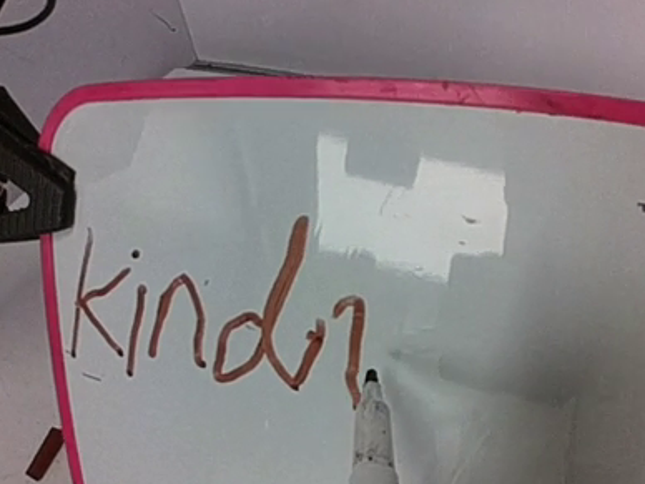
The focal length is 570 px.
How much distance separates the camera from pixel 562,474?
1. 3.1 inches
2. 5.4 inches
Answer: 2
From where this photo was taken, how far away is the marker at 374,466?
1. 13.0 inches
2. 22.7 inches
3. 4.3 inches
4. 7.4 inches
Answer: 3
Give the depth of pixel 275,433 relative to the camera.
1. 6.6 inches
2. 3.2 inches
Answer: 1
Is the distance from the camera to pixel 2,203 greater than the distance to pixel 512,451?
1. Yes
2. No
Answer: 1
Is pixel 531,436 nearer than 10 inches to the camera or not?
1. No
2. Yes
Answer: 2
What distance is pixel 599,158 from the camera at?
1. 2.4 inches
2. 9.6 inches
3. 4.8 inches
Answer: 3
